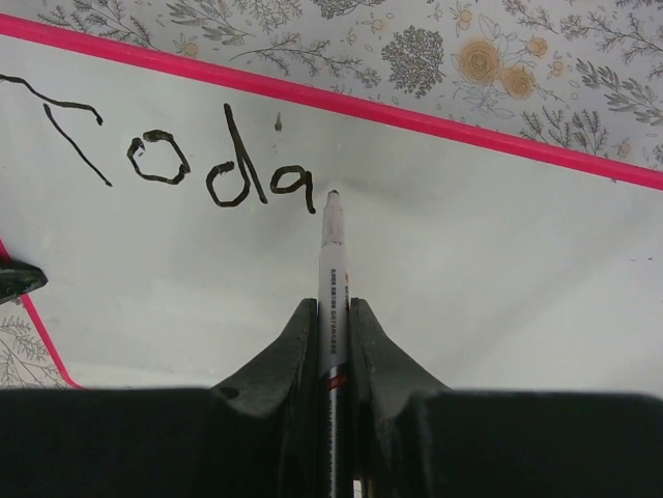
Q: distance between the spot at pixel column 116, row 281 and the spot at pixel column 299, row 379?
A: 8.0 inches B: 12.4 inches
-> A
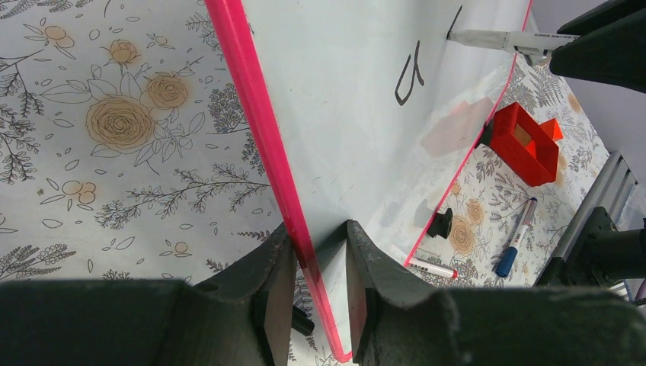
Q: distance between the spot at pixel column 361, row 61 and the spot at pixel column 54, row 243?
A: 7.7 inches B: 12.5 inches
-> A
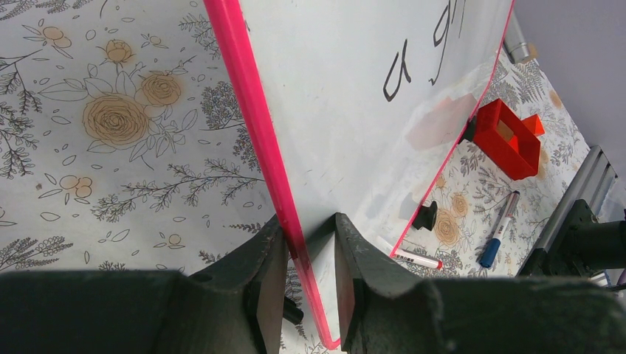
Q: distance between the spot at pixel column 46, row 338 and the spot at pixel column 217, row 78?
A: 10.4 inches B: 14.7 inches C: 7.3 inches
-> A
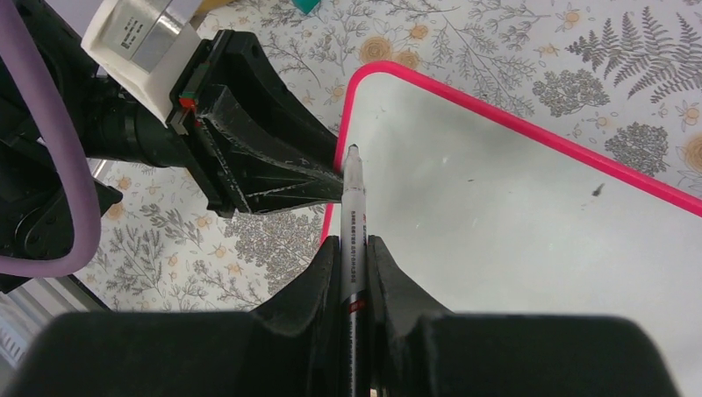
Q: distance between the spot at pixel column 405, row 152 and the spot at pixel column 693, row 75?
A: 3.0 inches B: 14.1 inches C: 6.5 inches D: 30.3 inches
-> B
